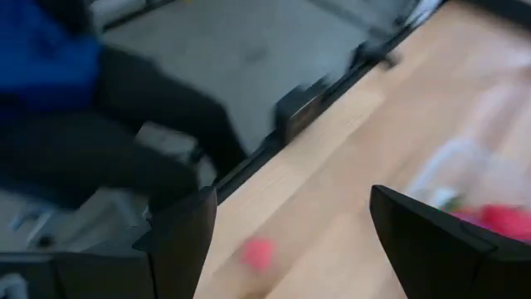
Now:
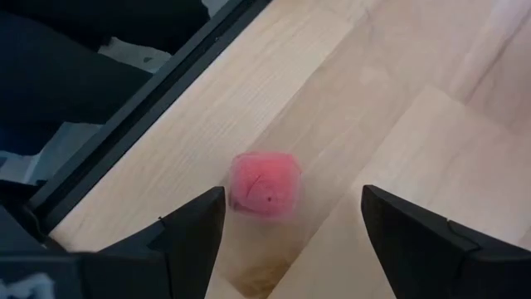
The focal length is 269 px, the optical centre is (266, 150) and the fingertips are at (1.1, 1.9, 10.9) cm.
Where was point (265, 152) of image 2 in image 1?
[260, 237]
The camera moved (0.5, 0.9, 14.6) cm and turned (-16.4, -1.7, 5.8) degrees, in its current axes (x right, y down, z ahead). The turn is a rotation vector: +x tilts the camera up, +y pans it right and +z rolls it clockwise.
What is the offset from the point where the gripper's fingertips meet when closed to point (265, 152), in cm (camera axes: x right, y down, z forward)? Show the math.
Match in image 1: (260, 237)
Lens distortion: small
With the camera's turn undone = (260, 237) rotated by (16.4, 1.7, -5.8) degrees = (273, 157)
Parallax in x = 273 - 265 = 8 px, too small to triangulate
Estimated depth: about 12.3 cm
Right of the camera = (x - centre x) * depth / focal length = (265 - 266) * 12.3 / 269 = 0.0 cm
Down from the camera = (y - centre y) * depth / focal length = (152 - 150) * 12.3 / 269 = 0.1 cm
Offset = (right, down, depth) - fingertips = (0.0, 0.1, 12.3) - (1.1, 1.9, 10.9) = (-1.1, -1.8, 1.4) cm
Between the fingers? no
